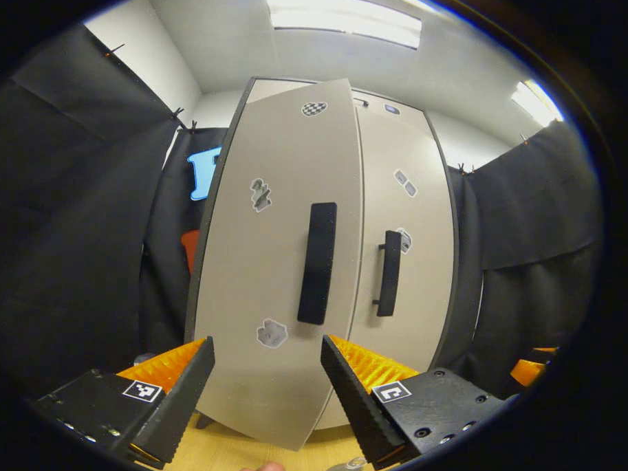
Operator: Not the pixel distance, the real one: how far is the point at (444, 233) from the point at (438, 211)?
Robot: about 5.1cm
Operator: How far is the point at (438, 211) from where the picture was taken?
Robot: about 40.7cm
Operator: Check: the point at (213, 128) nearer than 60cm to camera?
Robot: no
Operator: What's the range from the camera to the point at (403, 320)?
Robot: about 33.9cm
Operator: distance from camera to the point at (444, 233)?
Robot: about 40.3cm
